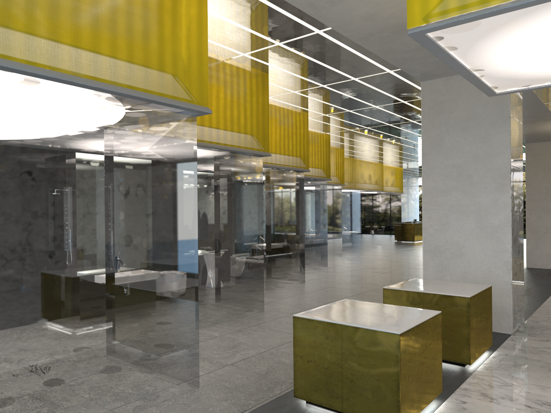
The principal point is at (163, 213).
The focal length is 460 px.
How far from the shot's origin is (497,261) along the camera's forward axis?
930cm

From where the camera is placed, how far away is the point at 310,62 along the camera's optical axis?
10.5 meters

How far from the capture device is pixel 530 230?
19.8 meters

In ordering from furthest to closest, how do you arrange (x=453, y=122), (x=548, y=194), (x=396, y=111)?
(x=548, y=194) > (x=396, y=111) > (x=453, y=122)

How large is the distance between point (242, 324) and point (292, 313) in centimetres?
173

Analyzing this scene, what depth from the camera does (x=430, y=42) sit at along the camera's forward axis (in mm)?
4513

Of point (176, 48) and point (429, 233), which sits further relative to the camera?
point (429, 233)

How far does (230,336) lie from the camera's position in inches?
359

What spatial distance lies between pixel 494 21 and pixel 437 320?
3610mm

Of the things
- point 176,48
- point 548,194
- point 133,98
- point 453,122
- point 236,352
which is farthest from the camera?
point 548,194

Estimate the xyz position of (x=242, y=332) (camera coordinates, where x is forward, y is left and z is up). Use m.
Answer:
(9.41, -1.61, -2.44)

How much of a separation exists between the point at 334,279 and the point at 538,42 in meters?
13.0

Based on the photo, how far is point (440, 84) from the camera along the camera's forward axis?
10.0 metres

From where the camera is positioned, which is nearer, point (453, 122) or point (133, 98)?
point (133, 98)

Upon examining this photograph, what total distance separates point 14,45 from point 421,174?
152 feet

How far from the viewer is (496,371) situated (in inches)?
276

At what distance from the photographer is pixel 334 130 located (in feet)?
63.5

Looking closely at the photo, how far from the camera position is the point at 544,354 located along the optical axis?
25.8 ft

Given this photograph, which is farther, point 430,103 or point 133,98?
point 430,103

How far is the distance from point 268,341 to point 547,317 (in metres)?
7.11

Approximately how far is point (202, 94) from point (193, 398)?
411 cm

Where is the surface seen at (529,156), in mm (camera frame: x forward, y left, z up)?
(19784, -15746, 2469)

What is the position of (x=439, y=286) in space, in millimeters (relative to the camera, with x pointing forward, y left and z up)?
(7995, -4790, -1269)
